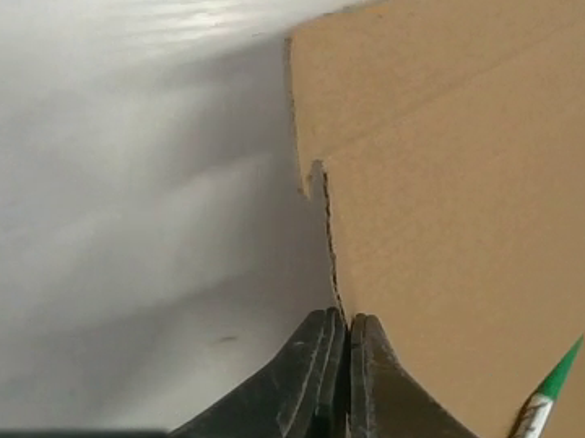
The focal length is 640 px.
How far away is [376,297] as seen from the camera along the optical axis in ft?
0.53

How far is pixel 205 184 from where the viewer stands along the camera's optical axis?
180 mm

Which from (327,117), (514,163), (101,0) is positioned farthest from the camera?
(514,163)

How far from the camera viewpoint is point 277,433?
0.08 m

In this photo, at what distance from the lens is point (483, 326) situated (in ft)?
0.64

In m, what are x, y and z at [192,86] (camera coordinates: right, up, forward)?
(-0.026, 0.035, 0.176)

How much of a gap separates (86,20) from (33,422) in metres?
0.10

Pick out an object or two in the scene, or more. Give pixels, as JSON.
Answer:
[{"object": "pen", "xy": [545, 401]}]

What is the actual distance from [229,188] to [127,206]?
30 mm

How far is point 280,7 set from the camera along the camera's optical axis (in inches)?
7.50

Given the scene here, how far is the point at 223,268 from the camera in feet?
0.61

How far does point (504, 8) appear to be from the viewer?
0.564ft

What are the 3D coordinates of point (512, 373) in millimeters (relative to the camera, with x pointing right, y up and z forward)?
(77, -54, 213)

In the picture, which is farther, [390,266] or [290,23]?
[290,23]

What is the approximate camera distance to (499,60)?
0.17m

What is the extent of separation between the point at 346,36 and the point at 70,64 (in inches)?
2.59

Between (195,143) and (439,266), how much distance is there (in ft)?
0.24

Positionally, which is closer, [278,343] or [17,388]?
[17,388]
